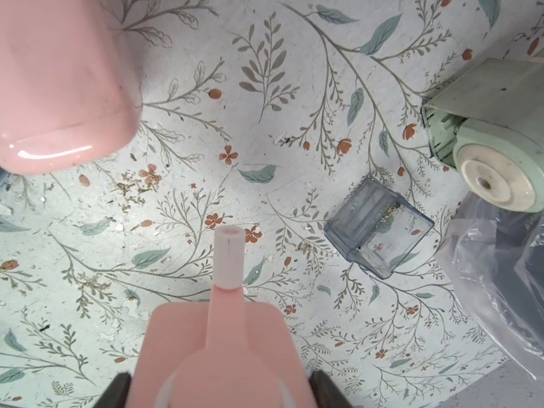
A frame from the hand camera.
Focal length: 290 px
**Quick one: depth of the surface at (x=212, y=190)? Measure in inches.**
8.2 inches

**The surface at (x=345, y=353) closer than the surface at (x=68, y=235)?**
Nope

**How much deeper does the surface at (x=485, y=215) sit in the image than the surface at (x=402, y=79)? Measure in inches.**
1.8 inches

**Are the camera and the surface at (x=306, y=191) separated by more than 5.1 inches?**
Yep

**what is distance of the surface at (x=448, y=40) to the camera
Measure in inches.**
8.6 inches

